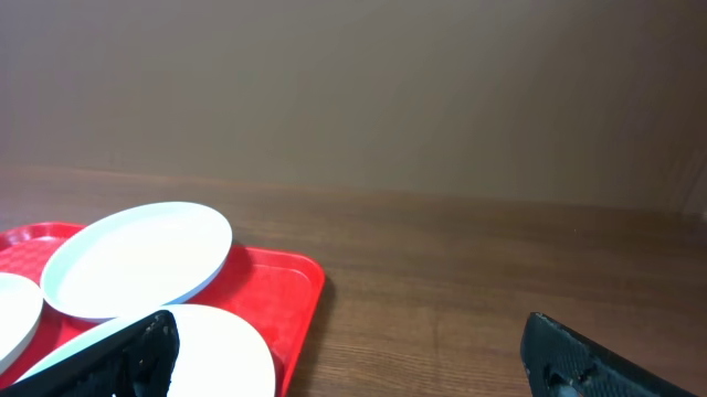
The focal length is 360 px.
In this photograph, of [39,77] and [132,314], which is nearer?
[132,314]

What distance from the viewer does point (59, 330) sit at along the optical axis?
1.041 feet

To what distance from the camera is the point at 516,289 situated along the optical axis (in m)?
0.402

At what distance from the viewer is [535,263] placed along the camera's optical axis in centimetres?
45.0

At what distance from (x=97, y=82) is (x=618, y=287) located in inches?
31.86

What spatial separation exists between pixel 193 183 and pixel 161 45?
225mm

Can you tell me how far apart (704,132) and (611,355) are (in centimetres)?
67.7

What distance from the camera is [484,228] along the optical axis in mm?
524

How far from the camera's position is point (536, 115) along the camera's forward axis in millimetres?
545

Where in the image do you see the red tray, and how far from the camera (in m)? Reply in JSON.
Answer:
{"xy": [289, 289], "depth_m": 0.383}

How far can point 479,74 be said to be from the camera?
0.527 metres

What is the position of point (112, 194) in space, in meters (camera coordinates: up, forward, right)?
(0.004, 0.572, -0.383)

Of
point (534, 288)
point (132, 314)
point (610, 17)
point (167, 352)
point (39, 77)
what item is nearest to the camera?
point (167, 352)

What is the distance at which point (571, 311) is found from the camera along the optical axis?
372mm

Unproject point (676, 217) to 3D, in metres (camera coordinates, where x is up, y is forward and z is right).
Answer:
(-0.034, 0.578, 0.532)

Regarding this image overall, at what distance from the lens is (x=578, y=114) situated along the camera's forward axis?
53.7cm

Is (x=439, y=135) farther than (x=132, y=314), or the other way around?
(x=439, y=135)

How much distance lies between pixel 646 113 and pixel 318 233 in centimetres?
51.5
